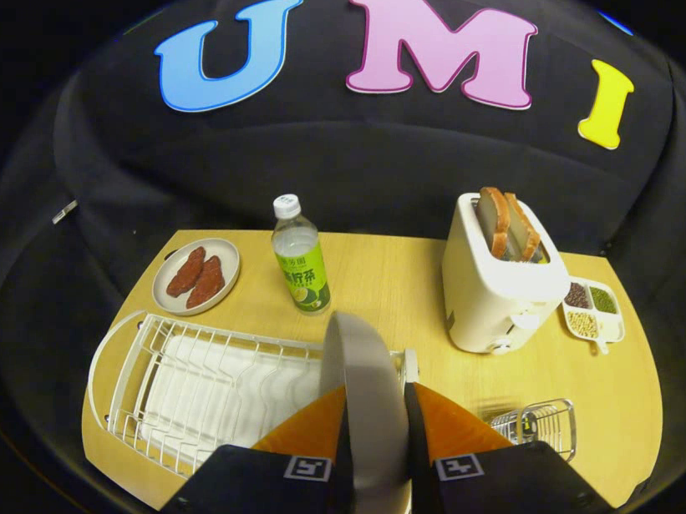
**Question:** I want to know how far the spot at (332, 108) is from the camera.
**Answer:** 0.411 m.

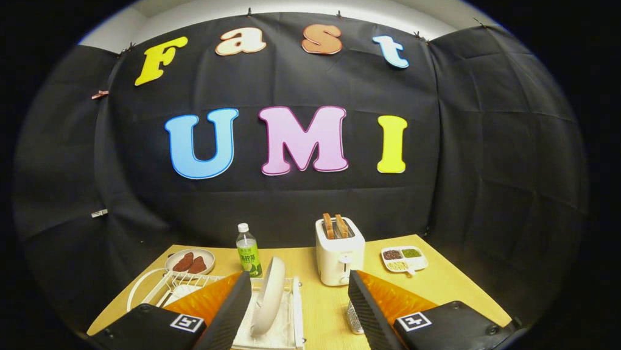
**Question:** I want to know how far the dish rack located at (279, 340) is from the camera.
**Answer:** 0.266 m.

